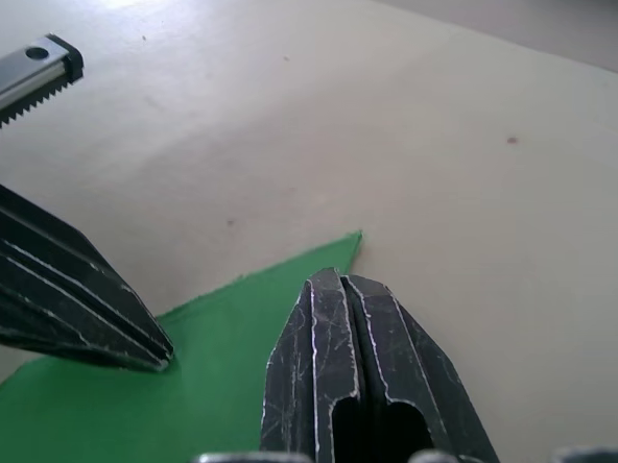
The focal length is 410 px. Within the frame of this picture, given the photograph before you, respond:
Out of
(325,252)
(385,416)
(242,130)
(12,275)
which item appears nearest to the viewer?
(385,416)

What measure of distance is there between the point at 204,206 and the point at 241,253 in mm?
28

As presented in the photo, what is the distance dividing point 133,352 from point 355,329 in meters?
0.059

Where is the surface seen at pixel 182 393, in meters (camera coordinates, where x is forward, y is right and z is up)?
(0.104, -0.032, -0.041)

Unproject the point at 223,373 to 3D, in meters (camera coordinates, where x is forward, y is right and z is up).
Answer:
(0.105, -0.022, -0.037)

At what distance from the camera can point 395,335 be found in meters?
0.067

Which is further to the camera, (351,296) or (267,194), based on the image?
(267,194)

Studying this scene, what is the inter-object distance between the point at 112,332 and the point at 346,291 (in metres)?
0.058

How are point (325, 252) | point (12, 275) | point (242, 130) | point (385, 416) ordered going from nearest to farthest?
1. point (385, 416)
2. point (12, 275)
3. point (325, 252)
4. point (242, 130)

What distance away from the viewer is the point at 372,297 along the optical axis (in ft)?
0.249

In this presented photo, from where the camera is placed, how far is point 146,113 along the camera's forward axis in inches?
7.35

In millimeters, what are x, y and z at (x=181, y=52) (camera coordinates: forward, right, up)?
(220, -69, 96)

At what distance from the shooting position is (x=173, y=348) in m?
0.108

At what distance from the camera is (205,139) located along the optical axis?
17.2 centimetres

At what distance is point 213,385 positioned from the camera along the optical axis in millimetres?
104

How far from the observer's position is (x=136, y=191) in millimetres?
154

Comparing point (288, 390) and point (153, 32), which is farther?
point (153, 32)

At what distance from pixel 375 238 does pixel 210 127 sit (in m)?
0.092

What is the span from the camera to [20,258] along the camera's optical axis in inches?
3.73

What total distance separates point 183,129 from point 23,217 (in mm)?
88

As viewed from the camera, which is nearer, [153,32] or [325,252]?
[325,252]

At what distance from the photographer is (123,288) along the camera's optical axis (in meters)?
0.102

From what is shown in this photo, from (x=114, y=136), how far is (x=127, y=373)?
0.111m
